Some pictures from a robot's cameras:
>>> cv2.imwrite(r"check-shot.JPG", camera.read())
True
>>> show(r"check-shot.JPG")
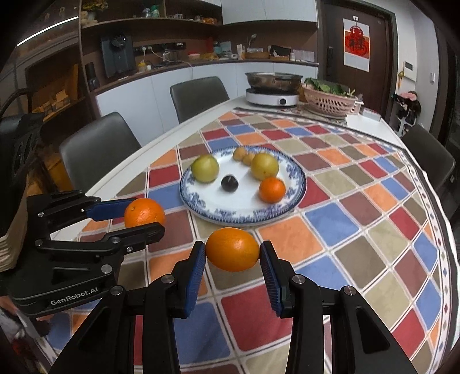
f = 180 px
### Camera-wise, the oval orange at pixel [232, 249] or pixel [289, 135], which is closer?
oval orange at pixel [232, 249]

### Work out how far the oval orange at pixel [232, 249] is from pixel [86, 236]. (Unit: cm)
29.5

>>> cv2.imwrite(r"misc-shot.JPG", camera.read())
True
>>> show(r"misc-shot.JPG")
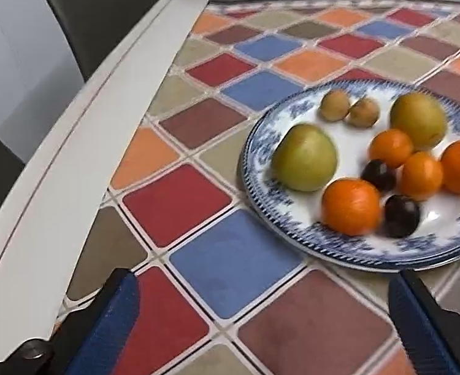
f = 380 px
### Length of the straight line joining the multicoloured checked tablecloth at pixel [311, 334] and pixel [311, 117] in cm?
19.9

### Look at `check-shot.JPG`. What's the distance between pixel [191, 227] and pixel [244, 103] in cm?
69.8

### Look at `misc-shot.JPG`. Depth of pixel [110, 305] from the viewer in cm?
9.8

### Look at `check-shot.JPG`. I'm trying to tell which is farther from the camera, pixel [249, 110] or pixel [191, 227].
pixel [249, 110]

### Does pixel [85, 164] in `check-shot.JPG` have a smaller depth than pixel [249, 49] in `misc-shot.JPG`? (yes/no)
no

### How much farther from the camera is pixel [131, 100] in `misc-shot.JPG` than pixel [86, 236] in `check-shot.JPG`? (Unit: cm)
18.4

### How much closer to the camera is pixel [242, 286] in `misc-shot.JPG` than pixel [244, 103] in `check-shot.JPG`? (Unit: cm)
50.6

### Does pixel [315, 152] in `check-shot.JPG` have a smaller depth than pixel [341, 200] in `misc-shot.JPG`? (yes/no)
no

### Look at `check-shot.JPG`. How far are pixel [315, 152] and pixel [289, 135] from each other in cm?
10.5

